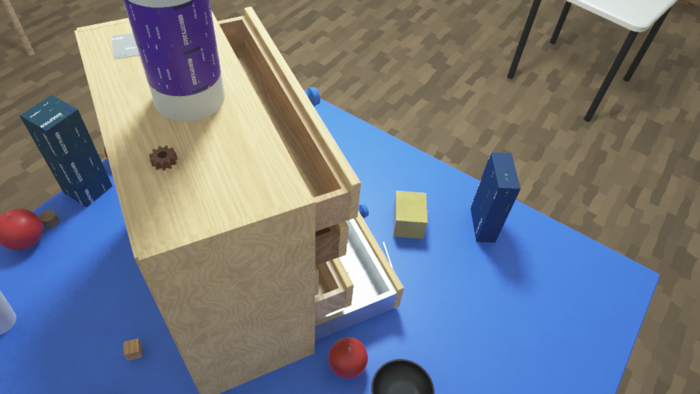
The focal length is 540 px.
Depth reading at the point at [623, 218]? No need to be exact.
About 76 in
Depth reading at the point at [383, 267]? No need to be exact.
About 37 in
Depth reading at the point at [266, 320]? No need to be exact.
About 29 in
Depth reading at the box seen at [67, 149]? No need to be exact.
About 38 in
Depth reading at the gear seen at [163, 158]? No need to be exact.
About 24 in
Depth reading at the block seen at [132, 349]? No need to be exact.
About 34 in
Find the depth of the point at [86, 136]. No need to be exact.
About 39 in
